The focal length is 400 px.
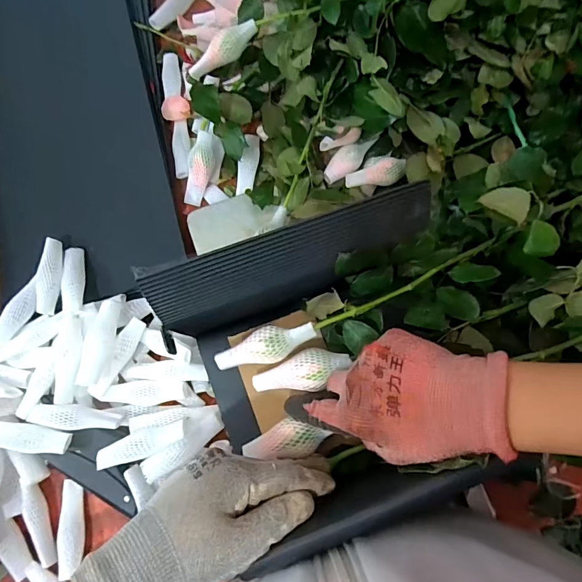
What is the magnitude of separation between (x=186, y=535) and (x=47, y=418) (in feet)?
0.838

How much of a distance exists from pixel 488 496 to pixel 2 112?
71.6 centimetres

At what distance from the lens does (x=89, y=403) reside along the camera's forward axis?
1.424 ft

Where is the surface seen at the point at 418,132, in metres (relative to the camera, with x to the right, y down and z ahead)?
(0.157, -0.194, 0.489)

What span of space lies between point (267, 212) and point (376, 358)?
27.3cm

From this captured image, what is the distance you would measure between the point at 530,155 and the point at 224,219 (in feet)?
1.136

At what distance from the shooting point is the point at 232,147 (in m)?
0.473

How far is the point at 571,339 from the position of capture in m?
0.330

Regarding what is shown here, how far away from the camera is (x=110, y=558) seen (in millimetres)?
229

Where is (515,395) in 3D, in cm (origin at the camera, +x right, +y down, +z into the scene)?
(13.1, 6.1, 23.2)

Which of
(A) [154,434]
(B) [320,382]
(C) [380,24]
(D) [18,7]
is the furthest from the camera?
(D) [18,7]

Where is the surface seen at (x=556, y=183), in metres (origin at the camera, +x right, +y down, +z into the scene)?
(0.283, -0.115, 0.424)

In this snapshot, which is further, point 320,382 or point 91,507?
point 91,507

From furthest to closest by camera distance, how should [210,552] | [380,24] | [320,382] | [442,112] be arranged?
1. [442,112]
2. [380,24]
3. [320,382]
4. [210,552]

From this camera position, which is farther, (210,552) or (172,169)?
(172,169)

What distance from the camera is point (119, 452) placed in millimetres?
386

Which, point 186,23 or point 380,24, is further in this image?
point 186,23

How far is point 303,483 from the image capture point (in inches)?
10.64

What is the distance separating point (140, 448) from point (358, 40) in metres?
0.496

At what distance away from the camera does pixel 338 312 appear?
31.2 cm

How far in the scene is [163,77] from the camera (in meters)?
0.556

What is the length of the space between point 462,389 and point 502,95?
440mm

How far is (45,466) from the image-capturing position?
16.26 inches
